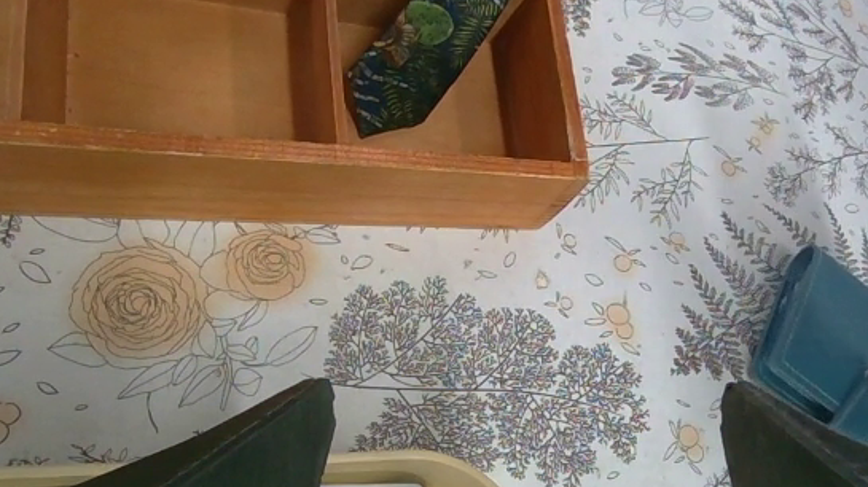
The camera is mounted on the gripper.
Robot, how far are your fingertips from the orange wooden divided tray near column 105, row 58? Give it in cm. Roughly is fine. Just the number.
20
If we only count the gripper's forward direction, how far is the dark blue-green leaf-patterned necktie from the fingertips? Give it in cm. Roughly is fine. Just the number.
15
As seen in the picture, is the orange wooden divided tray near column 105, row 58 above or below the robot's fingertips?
above
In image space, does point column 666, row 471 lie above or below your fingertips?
below
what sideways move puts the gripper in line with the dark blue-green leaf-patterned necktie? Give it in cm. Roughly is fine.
left by 5
